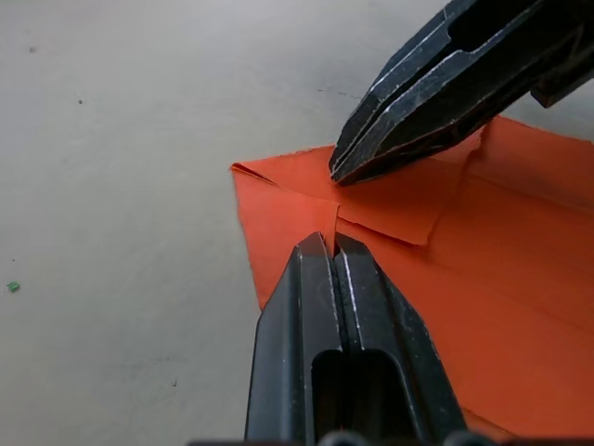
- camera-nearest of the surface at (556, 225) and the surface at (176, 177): surface at (556, 225)
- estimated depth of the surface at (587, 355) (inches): 3.5
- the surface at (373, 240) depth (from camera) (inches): 4.4
